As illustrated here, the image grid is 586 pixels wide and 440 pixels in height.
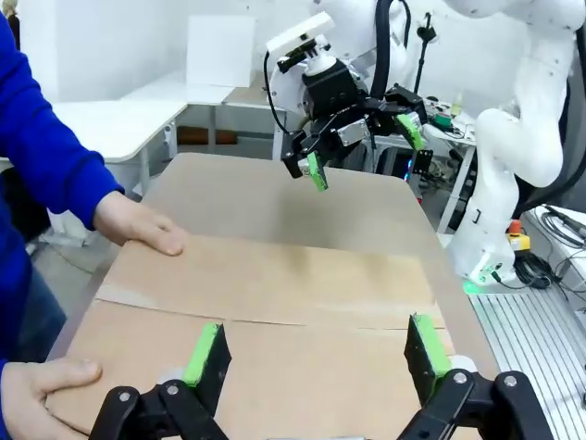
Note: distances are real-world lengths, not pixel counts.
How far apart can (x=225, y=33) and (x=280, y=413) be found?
1.976 m

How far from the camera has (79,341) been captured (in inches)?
8.98

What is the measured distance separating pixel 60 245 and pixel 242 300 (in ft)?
6.284

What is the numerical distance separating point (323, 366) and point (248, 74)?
77.02 inches

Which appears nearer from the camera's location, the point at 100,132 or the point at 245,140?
the point at 100,132

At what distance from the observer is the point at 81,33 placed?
1420 mm

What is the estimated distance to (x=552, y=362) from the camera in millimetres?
530

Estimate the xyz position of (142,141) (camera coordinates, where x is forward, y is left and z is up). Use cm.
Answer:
(88.0, 43.1, 22.6)

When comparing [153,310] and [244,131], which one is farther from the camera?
[244,131]

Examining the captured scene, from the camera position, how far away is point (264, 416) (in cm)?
21.7

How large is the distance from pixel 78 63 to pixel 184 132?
148.6cm

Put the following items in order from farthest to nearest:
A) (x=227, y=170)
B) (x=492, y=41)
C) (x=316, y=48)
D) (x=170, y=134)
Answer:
(x=492, y=41) → (x=170, y=134) → (x=227, y=170) → (x=316, y=48)

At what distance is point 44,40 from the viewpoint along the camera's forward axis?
4.058ft

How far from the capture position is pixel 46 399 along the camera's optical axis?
178 millimetres

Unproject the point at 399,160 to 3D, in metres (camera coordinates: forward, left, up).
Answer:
(2.075, -0.685, 0.383)

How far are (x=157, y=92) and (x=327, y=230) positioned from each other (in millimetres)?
1632

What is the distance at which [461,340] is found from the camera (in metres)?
0.417

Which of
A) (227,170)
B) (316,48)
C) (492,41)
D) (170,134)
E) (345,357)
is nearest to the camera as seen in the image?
(345,357)

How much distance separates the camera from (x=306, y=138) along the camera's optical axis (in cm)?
34.9

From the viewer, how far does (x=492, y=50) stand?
256.5 cm

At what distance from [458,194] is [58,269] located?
233.0cm

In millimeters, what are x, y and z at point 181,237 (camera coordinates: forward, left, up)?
(367, 126, -20)
